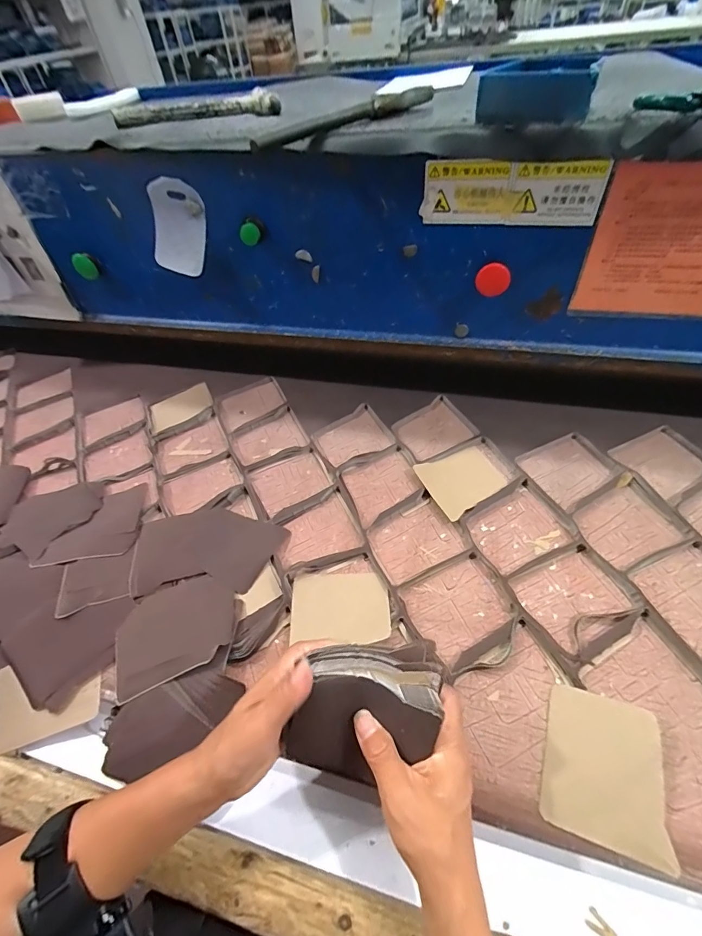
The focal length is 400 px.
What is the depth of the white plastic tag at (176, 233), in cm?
53.4
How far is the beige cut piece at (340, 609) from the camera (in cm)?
45.5
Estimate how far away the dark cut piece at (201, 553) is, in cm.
51.2
